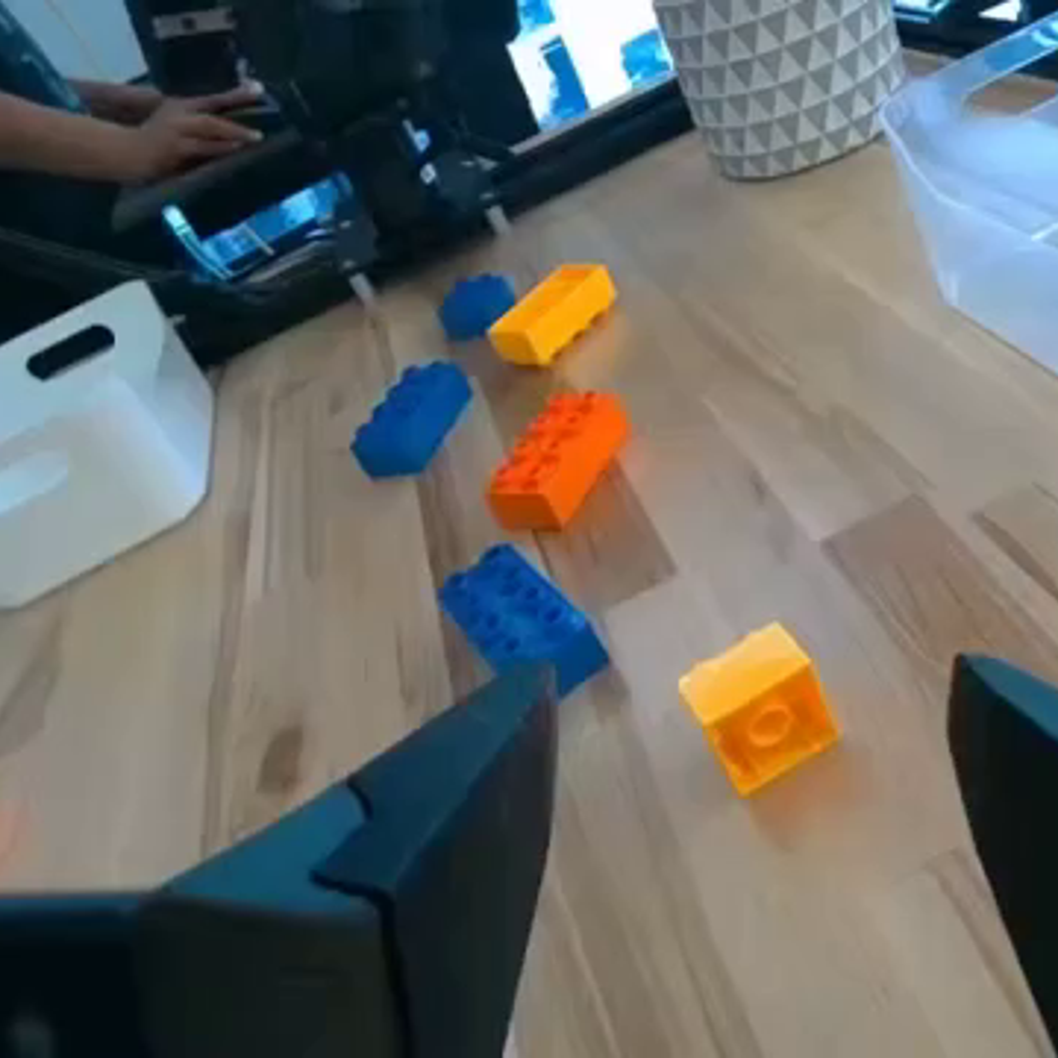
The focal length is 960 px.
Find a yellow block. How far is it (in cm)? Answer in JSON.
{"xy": [762, 706], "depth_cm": 24.3}
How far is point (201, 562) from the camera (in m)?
0.471
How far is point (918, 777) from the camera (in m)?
0.244
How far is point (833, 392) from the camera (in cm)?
39.1
